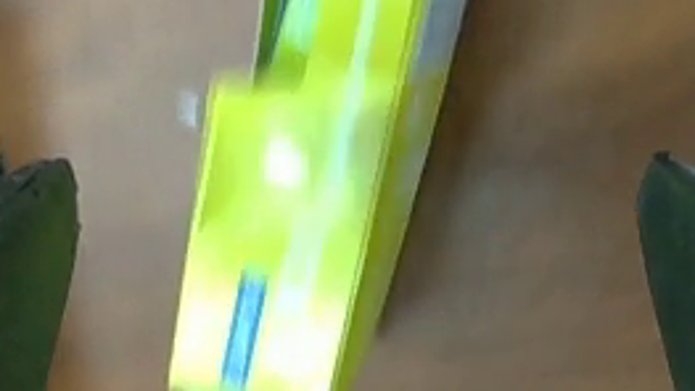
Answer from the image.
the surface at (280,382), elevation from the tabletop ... 39 mm
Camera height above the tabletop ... 200 mm
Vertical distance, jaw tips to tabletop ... 65 mm
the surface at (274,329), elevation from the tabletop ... 39 mm
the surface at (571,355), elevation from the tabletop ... 0 mm
